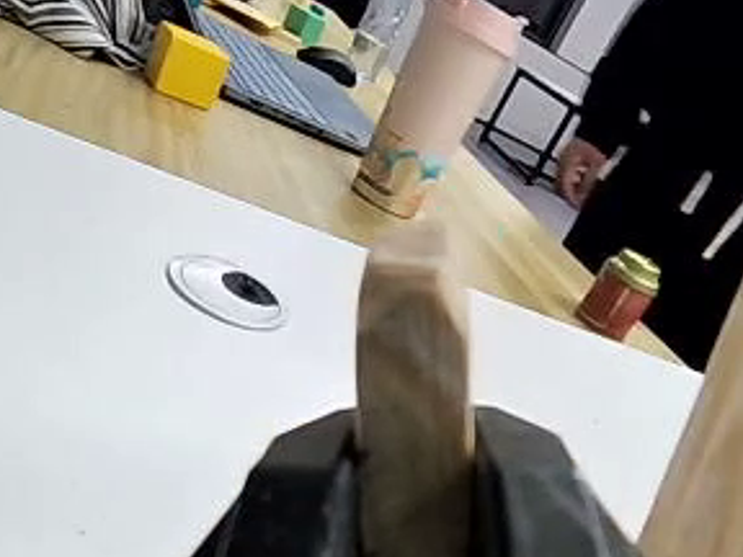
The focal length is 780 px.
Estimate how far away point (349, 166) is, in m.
0.775
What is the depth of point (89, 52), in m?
0.637
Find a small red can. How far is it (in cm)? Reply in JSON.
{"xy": [623, 292], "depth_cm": 66.0}
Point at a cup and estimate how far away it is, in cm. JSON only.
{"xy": [463, 50], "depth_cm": 64.2}
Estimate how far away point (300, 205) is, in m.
0.603
